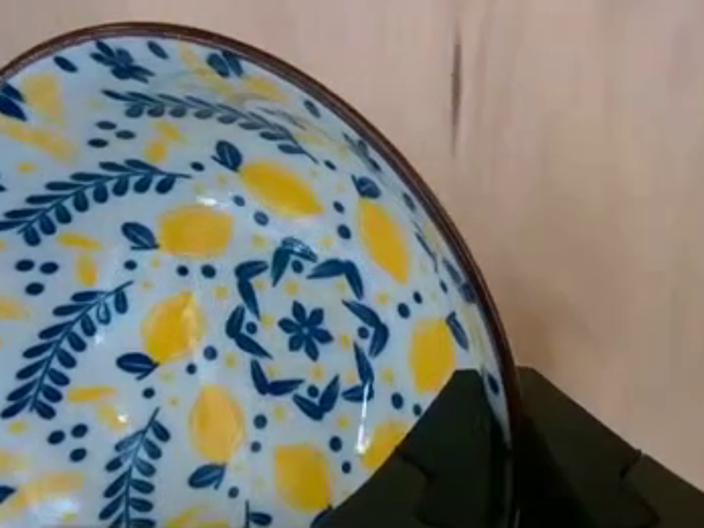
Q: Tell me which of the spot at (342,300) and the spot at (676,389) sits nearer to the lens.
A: The spot at (342,300), by the look of it.
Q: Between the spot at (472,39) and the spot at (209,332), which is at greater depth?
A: The spot at (472,39), by depth.
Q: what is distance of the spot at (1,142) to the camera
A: It's roughly 13 centimetres from the lens.
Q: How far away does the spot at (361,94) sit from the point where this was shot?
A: It's about 17 centimetres away.
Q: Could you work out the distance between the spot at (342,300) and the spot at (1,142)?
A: 7 centimetres or so.
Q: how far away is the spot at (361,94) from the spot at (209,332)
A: They're about 7 centimetres apart.
